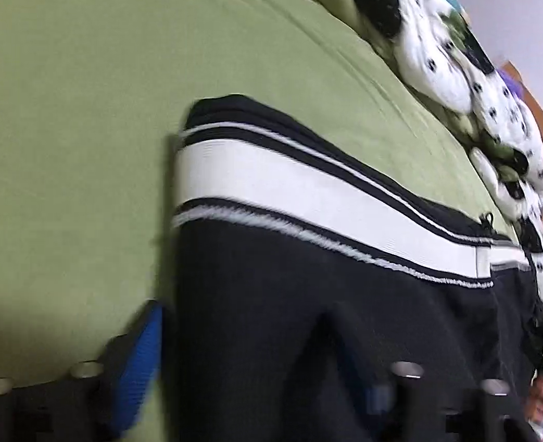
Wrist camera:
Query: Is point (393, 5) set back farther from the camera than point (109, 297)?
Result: Yes
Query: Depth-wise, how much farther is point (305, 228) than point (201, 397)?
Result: 4.5 centimetres
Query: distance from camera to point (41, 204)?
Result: 9.4 centimetres
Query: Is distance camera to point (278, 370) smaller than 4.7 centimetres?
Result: No
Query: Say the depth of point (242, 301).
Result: 10.6 centimetres
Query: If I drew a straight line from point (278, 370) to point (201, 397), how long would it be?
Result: 2.8 centimetres
